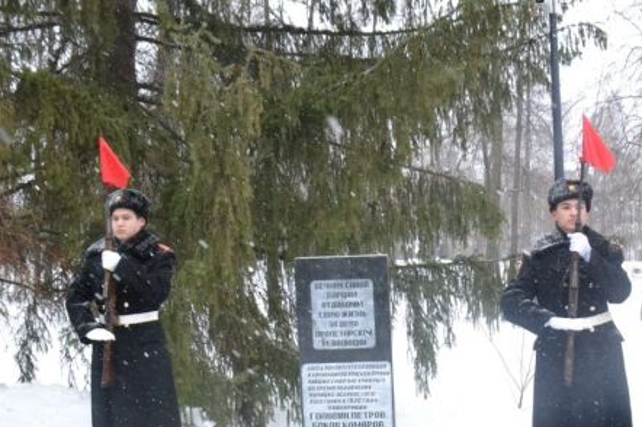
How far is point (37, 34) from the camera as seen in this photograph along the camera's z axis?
7.32 m

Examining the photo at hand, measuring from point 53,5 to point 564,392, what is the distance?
4973 millimetres

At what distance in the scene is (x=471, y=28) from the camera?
6.00 meters

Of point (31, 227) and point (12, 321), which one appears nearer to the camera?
point (31, 227)

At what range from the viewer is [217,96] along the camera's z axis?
19.1 ft

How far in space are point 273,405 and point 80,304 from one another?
11.1 ft

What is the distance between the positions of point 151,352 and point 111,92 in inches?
120

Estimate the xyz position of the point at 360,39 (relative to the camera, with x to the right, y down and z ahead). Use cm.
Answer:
(38, -166, 737)

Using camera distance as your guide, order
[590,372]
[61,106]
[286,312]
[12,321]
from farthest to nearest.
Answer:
[12,321] > [286,312] > [61,106] > [590,372]

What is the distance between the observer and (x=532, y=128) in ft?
86.5

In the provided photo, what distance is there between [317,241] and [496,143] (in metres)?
2.33

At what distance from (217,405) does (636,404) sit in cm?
508

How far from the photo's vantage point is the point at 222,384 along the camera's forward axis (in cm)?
668

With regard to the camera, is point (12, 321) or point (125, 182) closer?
point (125, 182)

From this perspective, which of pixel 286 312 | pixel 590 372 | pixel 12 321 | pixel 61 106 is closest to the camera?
pixel 590 372

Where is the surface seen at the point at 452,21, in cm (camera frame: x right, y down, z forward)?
(103, -150, 599)

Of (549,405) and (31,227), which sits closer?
(549,405)

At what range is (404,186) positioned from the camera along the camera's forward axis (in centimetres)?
732

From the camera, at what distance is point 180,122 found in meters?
5.99

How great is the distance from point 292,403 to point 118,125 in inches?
124

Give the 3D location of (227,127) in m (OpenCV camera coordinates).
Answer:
(-0.69, -0.64, 5.80)

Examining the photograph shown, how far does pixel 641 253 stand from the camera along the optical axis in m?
48.6

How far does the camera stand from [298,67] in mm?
6517
